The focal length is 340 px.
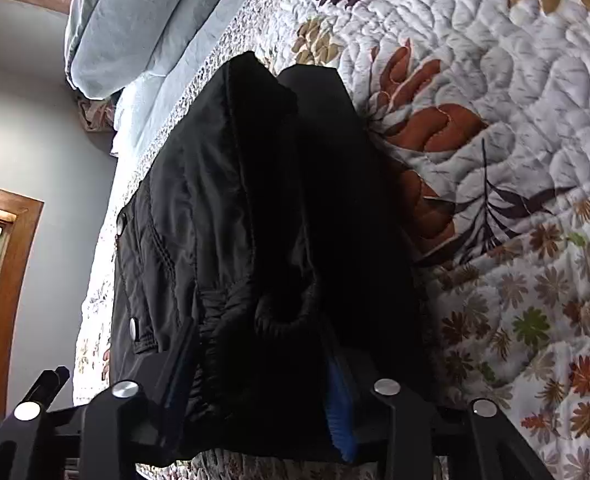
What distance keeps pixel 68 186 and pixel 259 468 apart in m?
1.998

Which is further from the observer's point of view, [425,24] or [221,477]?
[221,477]

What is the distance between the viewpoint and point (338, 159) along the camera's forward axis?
159mm

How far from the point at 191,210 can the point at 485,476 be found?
0.150m

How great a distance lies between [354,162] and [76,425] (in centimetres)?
15.2

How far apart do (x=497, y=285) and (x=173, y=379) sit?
118mm

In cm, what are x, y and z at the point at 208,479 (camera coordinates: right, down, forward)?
(-7.4, 22.5, 25.3)

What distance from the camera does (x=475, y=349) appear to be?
115mm

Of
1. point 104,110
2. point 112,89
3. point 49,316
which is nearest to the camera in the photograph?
point 112,89

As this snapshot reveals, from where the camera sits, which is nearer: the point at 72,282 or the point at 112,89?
the point at 112,89

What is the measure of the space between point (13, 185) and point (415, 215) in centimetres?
206.0

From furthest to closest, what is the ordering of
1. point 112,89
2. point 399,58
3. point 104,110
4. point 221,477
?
point 104,110 > point 112,89 > point 221,477 > point 399,58

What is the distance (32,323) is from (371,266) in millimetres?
1732

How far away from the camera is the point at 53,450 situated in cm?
5.6

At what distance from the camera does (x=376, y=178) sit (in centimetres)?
15.9

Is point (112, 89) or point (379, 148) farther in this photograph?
point (112, 89)

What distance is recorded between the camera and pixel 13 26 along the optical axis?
4.245 ft

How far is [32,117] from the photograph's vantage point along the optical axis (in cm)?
160.2

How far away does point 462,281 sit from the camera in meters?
0.129

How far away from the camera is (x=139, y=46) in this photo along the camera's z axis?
31.50 inches

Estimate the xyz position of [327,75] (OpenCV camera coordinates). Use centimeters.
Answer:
(2.3, -10.2, 19.4)

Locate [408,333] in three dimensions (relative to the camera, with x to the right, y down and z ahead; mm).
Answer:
(45, 37, 126)

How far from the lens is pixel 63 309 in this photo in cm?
138.1
